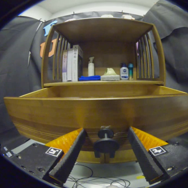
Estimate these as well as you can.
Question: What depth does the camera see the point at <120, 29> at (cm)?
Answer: The point at <120, 29> sits about 37.5cm away.

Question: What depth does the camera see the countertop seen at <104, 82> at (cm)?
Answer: The countertop seen at <104, 82> sits about 32.7cm away.

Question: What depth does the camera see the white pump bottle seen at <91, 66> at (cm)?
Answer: The white pump bottle seen at <91, 66> sits about 61.4cm away.

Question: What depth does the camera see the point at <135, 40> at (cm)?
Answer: The point at <135, 40> sits about 51.4cm away.

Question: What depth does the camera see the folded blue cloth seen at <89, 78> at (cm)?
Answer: The folded blue cloth seen at <89, 78> sits about 53.3cm away.

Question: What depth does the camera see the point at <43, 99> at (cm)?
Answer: The point at <43, 99> sits about 13.6cm away.

